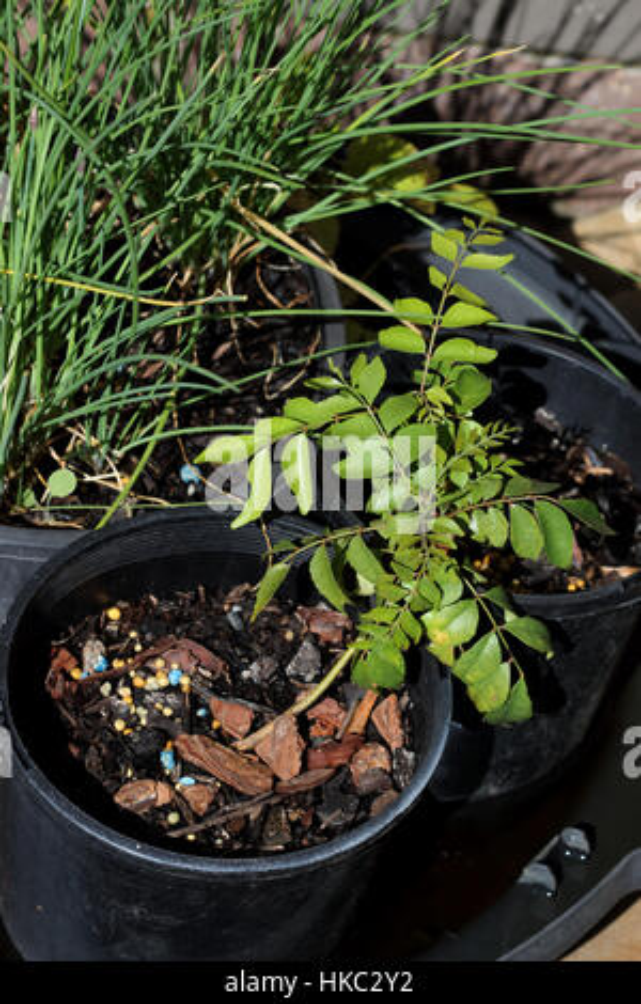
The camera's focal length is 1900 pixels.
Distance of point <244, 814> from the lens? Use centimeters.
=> I'd estimate 82.7 centimeters.
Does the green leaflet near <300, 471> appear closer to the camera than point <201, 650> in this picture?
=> yes
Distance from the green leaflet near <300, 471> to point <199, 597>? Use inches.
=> About 6.4 inches apart.
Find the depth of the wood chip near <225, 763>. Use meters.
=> It's roughly 0.837 meters from the lens.
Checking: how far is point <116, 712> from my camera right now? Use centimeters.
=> Its depth is about 85.1 centimeters.
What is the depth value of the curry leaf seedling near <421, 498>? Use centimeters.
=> 78.8 centimeters, roughly.
